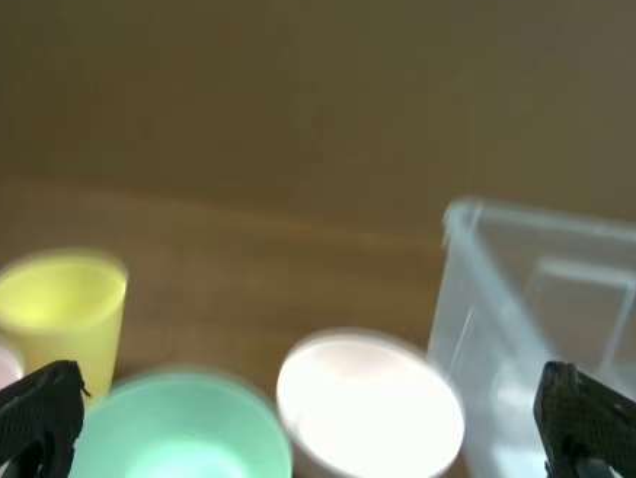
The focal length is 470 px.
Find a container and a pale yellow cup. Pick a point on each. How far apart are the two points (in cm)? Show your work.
Container: pixel (371, 413), depth: about 30.2 cm
Pale yellow cup: pixel (54, 308), depth: about 32.3 cm
Difference in the image plane: about 22.4 cm
Depth difference = 32.3 - 30.2 = 2.1 cm
Total distance = sqrt(difference in the image plane^2 + depth difference^2) = sqrt(22.4^2 + 2.1^2) = 22.5 cm
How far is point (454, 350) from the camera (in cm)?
36.9
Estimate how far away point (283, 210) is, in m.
0.640
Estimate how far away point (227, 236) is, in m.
0.562
